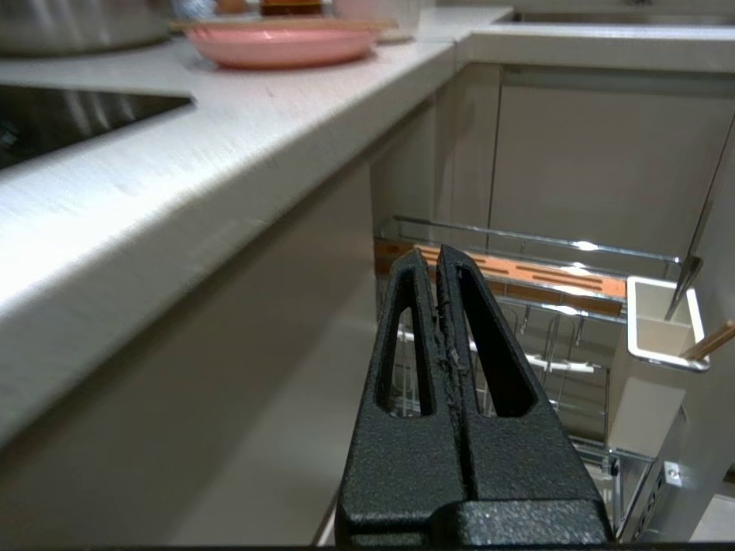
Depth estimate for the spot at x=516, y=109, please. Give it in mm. 753 mm from the camera.
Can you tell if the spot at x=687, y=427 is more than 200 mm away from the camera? yes
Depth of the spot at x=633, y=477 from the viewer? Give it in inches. I'd estimate 27 in.
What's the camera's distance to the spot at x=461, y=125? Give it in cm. Around 79 cm.
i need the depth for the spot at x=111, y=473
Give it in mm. The camera is 255 mm from the spot at x=111, y=473.
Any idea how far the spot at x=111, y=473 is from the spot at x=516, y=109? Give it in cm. Around 70 cm, point to point.
